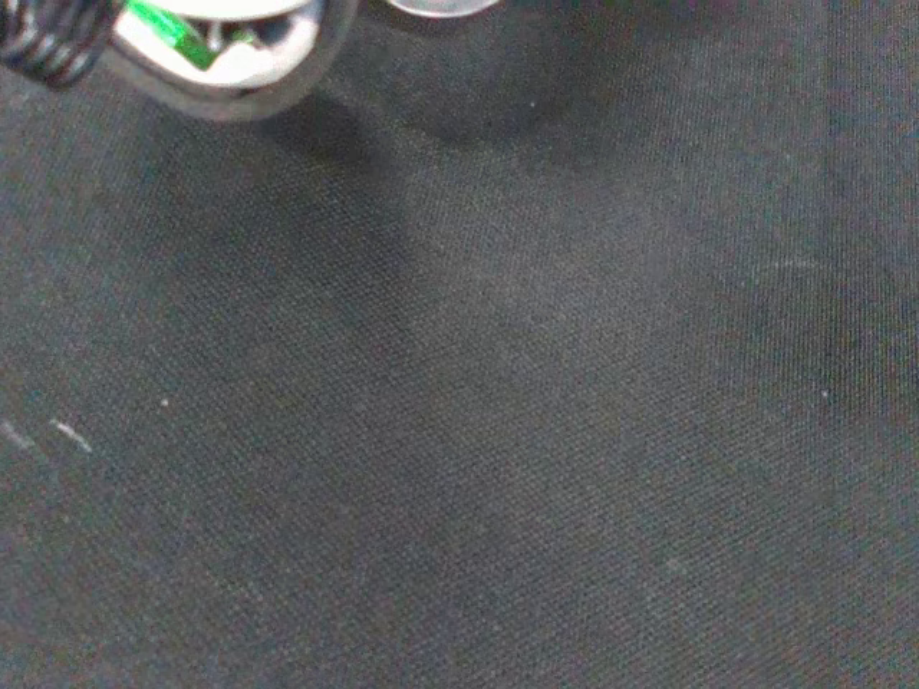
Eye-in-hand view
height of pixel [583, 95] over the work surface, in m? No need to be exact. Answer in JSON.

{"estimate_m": 0.00}

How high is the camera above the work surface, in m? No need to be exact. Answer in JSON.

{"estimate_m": 0.11}

